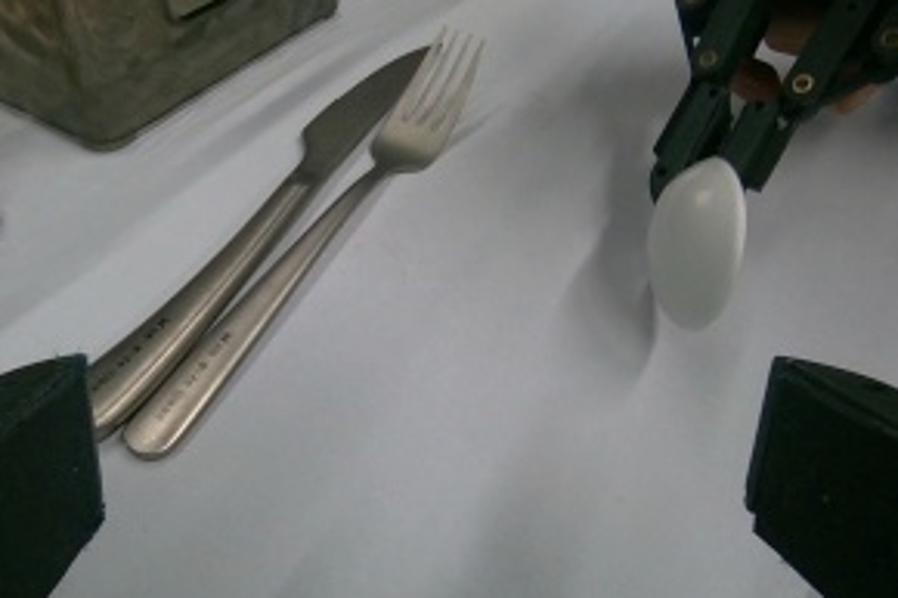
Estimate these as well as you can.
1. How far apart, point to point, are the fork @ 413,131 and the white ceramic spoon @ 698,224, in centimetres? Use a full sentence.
From the fork @ 413,131 to the white ceramic spoon @ 698,224 it is 11.3 centimetres.
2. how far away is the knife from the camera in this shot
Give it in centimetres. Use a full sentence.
The knife lies at roughly 16.6 centimetres from the camera.
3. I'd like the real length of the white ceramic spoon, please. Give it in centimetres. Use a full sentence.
Taking its longest dimension, the white ceramic spoon measures about 4.4 centimetres.
